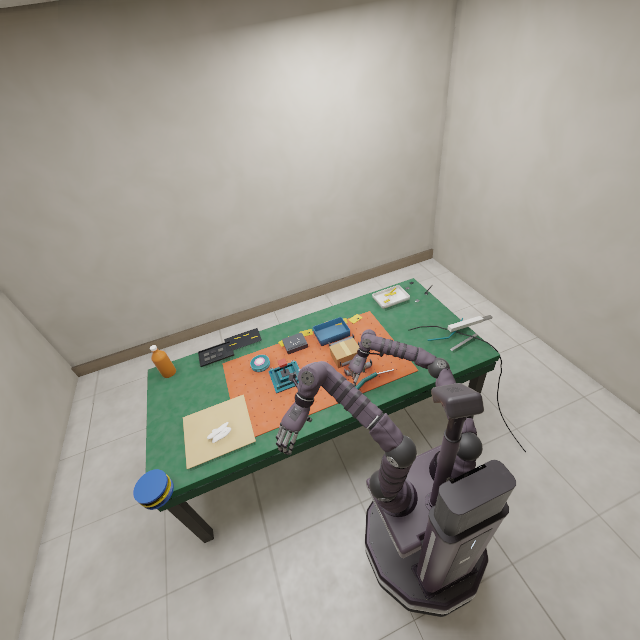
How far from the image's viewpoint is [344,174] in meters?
3.091

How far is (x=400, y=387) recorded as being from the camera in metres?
1.877

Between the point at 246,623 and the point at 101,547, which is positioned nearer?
the point at 246,623

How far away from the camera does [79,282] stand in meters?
2.819

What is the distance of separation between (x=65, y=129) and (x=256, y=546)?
9.533 feet

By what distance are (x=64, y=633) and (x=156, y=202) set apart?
274.5cm

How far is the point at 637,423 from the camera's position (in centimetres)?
228.5

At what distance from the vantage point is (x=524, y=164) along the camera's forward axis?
2524mm

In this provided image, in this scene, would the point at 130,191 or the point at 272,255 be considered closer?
the point at 130,191

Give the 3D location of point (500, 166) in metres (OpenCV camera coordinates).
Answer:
(1.448, -1.231, 2.729)

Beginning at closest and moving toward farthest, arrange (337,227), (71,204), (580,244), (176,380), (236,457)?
(236,457) < (176,380) < (580,244) < (71,204) < (337,227)

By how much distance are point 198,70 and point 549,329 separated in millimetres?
3273

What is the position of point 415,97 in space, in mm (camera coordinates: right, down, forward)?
(818, -1906, 2915)

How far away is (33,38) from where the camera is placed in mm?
1950

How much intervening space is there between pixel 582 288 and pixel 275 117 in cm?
259.1

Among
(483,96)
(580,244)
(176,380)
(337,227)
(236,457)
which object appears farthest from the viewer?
(337,227)

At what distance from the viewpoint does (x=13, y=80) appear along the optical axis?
79.45 inches

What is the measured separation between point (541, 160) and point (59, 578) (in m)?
4.110

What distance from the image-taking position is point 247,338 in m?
2.315

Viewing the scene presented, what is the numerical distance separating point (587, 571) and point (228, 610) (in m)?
1.883

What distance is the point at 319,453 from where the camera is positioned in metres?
2.410

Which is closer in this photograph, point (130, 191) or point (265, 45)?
point (265, 45)

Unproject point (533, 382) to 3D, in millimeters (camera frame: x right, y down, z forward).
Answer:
(1645, 482, 2621)
